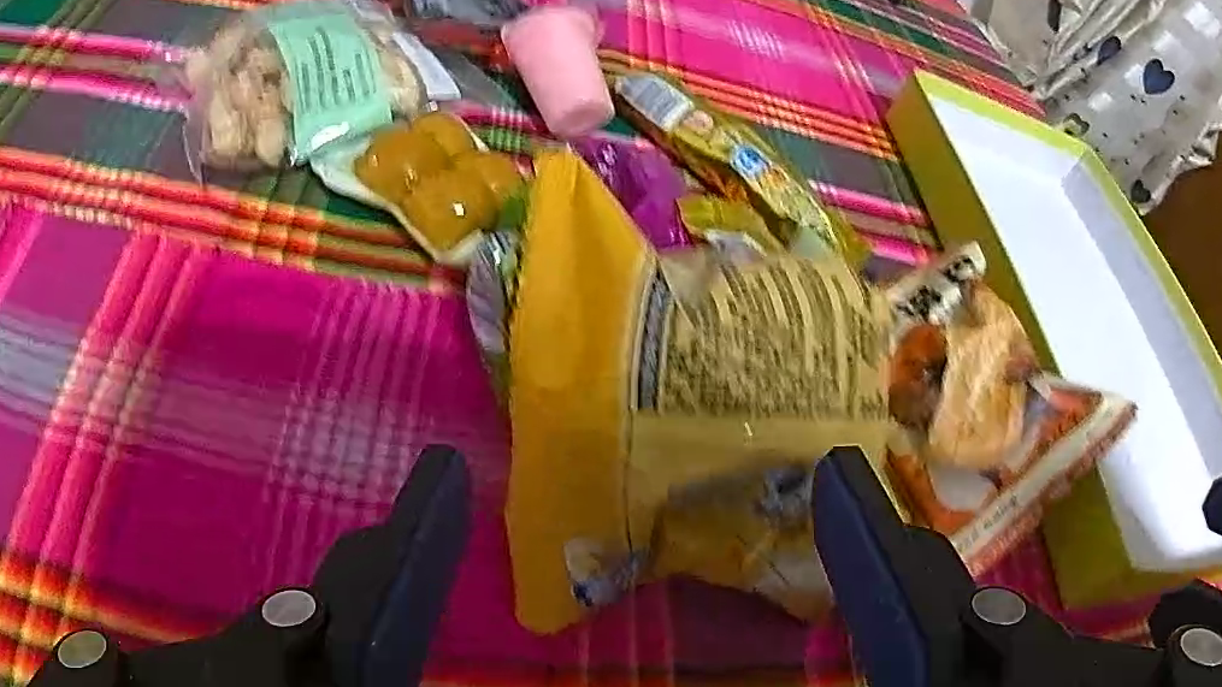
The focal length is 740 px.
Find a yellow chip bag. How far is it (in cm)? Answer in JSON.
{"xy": [677, 392], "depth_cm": 13.6}
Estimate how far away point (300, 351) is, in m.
0.187
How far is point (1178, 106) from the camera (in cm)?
78.6
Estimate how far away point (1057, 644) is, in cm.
6.6
